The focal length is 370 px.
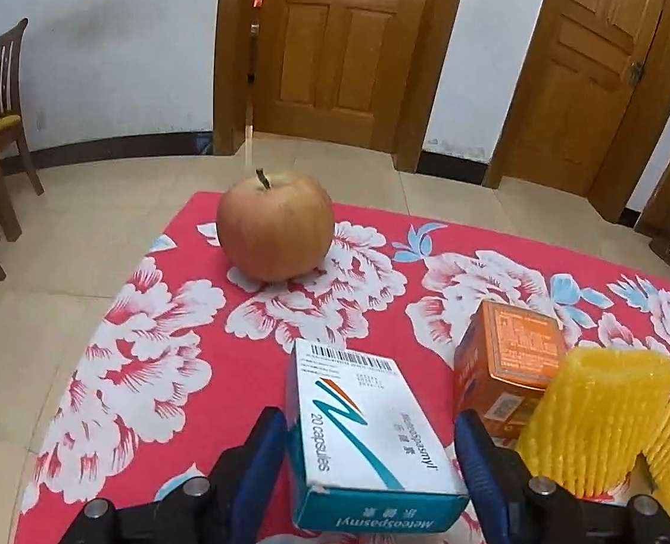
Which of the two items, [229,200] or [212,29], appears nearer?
[229,200]

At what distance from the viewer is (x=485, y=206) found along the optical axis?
156.5 cm

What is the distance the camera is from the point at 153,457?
0.133 meters

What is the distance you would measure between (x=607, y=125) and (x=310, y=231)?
7.684ft

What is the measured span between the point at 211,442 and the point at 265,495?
7.4 centimetres

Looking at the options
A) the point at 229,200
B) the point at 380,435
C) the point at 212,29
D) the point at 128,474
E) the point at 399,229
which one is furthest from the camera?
the point at 212,29

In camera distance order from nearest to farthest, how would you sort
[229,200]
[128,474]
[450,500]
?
[450,500] → [128,474] → [229,200]

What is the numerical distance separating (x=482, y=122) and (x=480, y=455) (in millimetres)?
1762

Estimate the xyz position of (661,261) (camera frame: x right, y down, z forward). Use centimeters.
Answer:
(193.1, -14.6, 155.0)

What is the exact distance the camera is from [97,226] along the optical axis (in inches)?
47.65

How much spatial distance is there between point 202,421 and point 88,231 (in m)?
1.391

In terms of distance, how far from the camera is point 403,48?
150.3cm

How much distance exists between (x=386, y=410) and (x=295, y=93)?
1947 mm

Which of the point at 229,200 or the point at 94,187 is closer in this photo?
the point at 229,200

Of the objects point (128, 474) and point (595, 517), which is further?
point (128, 474)

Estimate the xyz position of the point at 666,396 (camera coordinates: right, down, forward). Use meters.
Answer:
(0.154, 0.052, 0.110)

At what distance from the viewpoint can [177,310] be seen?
0.665 ft

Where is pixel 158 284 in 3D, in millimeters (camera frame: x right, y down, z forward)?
(-115, 5, 218)

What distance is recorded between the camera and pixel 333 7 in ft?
4.745

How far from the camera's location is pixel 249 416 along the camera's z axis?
0.157m

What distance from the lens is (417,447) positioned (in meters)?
0.102

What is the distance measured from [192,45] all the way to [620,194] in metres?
2.413

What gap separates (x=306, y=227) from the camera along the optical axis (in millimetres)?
198
